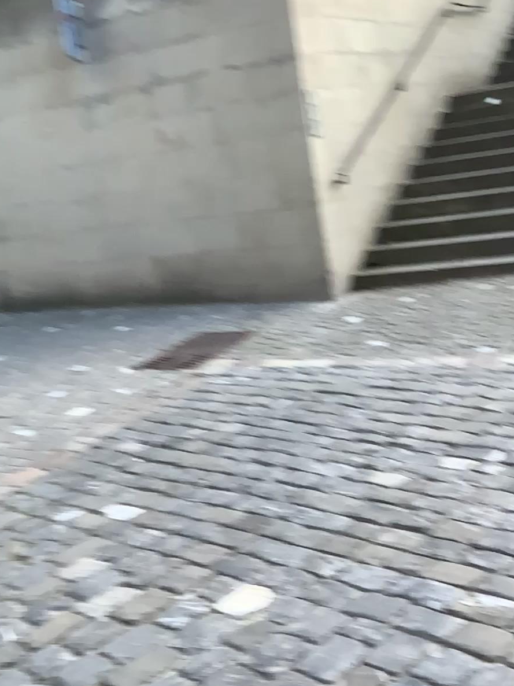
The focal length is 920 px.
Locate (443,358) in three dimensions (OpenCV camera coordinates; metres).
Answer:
(1.00, 0.09, 5.04)

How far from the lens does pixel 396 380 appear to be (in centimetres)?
476

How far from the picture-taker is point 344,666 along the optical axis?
232 centimetres

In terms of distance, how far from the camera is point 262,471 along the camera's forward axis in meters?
3.80

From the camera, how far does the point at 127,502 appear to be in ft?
12.1

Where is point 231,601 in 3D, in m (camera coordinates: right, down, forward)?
(-0.08, 0.76, 2.74)

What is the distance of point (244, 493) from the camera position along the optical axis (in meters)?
3.60

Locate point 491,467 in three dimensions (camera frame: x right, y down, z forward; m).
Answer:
(0.85, 0.45, 3.45)

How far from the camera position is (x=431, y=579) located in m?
2.68

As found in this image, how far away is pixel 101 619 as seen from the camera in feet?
8.99

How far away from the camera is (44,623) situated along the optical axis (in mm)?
2761

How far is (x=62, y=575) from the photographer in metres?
3.08
